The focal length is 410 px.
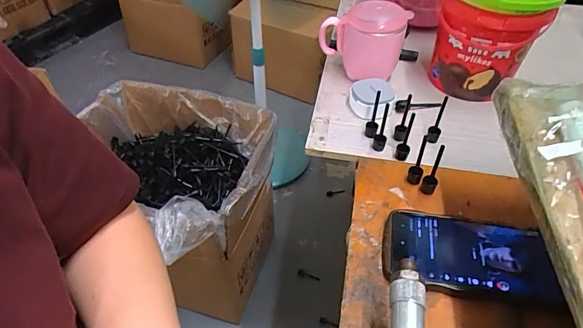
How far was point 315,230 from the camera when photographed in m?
1.249

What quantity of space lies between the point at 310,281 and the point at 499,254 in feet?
2.696

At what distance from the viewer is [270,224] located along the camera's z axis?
1.132 meters

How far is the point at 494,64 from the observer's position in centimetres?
50.4

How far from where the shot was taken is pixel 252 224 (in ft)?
3.114

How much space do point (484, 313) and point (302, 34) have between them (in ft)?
4.288

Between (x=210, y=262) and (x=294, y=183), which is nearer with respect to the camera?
(x=210, y=262)

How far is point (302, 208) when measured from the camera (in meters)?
1.327

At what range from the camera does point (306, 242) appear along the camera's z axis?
4.004 feet

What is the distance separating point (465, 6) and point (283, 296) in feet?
2.875

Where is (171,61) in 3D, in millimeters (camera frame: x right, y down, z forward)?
(-570, -484, 1948)

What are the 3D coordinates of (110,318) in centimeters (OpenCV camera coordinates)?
(-11.0, 9.3, 24.9)

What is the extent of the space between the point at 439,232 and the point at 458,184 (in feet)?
0.268

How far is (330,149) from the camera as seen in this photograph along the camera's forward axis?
48.7 cm

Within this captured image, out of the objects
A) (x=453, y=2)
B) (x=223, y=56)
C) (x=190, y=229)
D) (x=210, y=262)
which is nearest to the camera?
(x=453, y=2)

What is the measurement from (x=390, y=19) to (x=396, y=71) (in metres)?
0.087

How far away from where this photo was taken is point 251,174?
812mm

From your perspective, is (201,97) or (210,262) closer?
(210,262)

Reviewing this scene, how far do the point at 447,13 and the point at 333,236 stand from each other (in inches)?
32.63

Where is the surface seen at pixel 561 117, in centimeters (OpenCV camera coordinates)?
(19.3, -3.3, 29.4)

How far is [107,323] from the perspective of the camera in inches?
9.71

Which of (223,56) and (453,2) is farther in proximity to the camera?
(223,56)

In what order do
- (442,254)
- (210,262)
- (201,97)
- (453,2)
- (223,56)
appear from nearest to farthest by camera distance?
(442,254) → (453,2) → (210,262) → (201,97) → (223,56)
